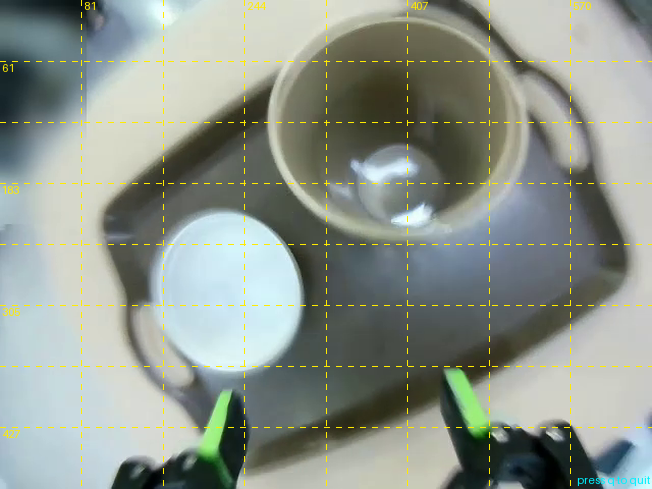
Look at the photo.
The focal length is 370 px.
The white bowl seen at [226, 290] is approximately 13 centimetres in width.
